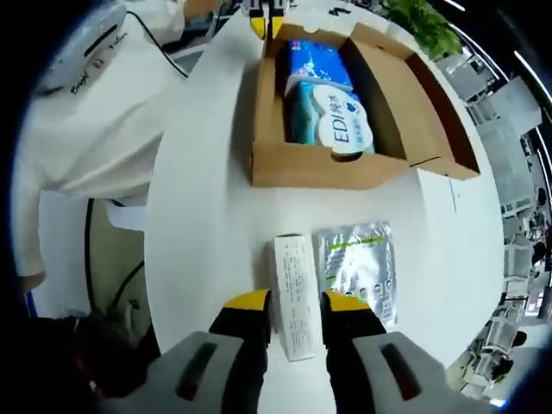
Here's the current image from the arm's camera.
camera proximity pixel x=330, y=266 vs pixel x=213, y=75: Pixel x=330, y=266.
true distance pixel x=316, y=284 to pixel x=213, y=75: 37.7 cm.
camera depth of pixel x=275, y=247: 14.0 cm.
